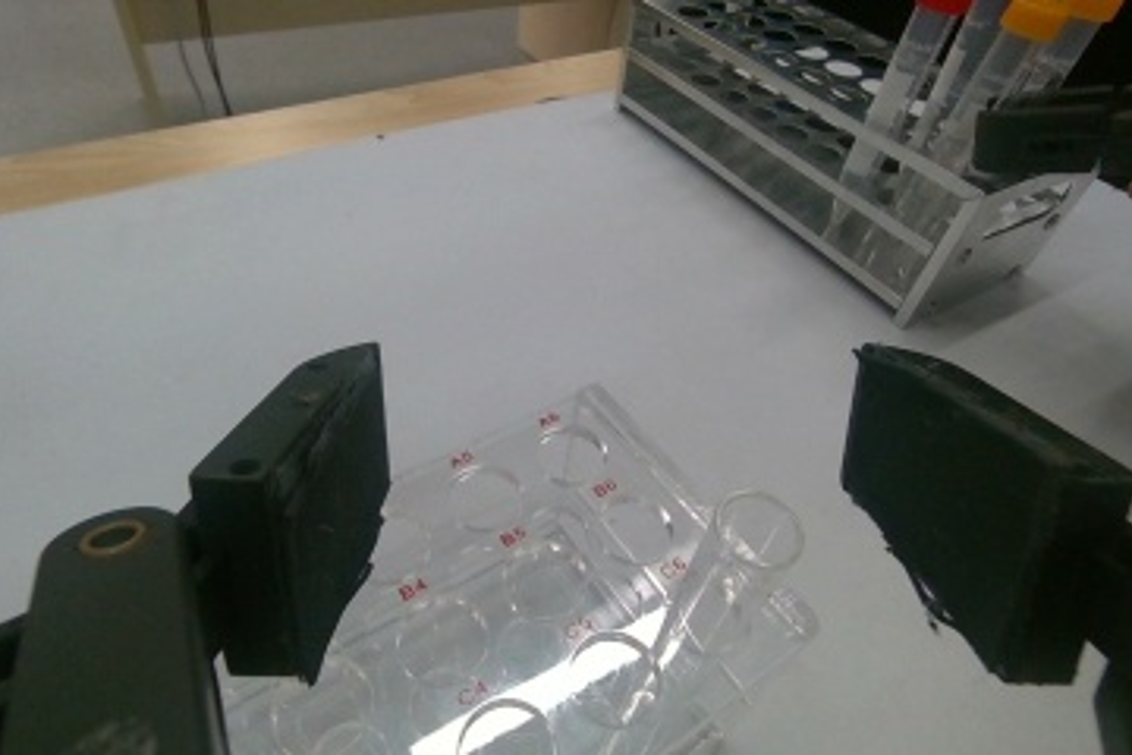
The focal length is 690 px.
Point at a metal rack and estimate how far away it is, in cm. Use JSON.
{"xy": [753, 73], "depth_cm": 35.0}
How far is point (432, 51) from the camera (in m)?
2.183
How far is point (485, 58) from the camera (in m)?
2.185
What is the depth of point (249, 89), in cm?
189.9
